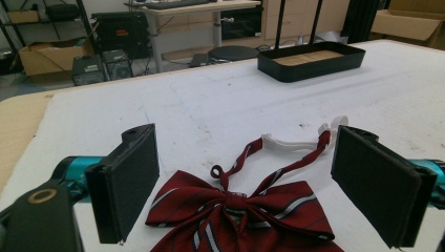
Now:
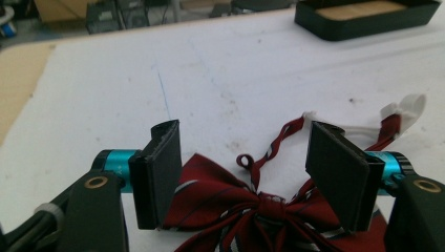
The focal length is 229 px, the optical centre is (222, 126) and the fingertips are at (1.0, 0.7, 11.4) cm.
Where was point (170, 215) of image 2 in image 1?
[159, 214]
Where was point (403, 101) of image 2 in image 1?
[333, 121]
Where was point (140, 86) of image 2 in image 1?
[130, 124]
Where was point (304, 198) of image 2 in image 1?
[262, 194]
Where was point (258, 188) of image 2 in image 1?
[227, 190]
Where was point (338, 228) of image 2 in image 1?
[285, 211]
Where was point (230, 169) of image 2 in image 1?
[206, 180]
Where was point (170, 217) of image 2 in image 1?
[159, 216]
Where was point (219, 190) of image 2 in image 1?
[197, 192]
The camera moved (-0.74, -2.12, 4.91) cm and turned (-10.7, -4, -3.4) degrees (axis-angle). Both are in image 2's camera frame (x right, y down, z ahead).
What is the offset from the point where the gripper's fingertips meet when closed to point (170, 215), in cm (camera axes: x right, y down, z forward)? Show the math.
In image 1: (159, 214)
Lens distortion: small
Corrected for the turn = (159, 214) rotated by (10.7, 4, 3.4) degrees = (175, 164)
Disparity in y = 164 - 215 = -51 px
Pixels from centre = 164 - 126 = 38 px
Depth = (focal length * move down - pixels from centre * move ahead) / disparity = (229 * (-2.12) - 38 * 4.91) / (-51) = (-485.48 - 186.58) / (-51) = -672.06 / (-51) = 13.2 cm
Right of the camera = (x - centre x) * depth / focal length = (170 - 222) * 13.2 / 229 = -3.0 cm
Down from the camera = (y - centre y) * depth / focal length = (215 - 126) * 13.2 / 229 = 5.1 cm
Offset = (right, down, depth) - fingertips = (-3.0, 5.1, 13.2) - (1.0, 0.7, 11.4) = (-4.0, 4.4, 1.8) cm
Between the fingers? no
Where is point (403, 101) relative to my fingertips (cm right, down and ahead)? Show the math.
In image 1: (333, 121)
Lens distortion: small
Corrected for the turn = (333, 121) rotated by (10.7, 4, 3.4) degrees = (357, 84)
Disparity in x = 357 - 403 = -46 px
Pixels from centre = 357 - 222 = 135 px
Depth = (focal length * move right - pixels from centre * move ahead) / disparity = (229 * (-0.74) - 135 * 4.91) / (-46) = (-169.46 - 662.85) / (-46) = -832.31 / (-46) = 18.1 cm
Right of the camera ≈ 14.5 cm
Down from the camera ≈ -2.0 cm
Offset = (right, down, depth) - fingertips = (14.5, -2.0, 18.1) - (1.0, 0.7, 11.4) = (13.5, -2.7, 6.7) cm
Between the fingers? no
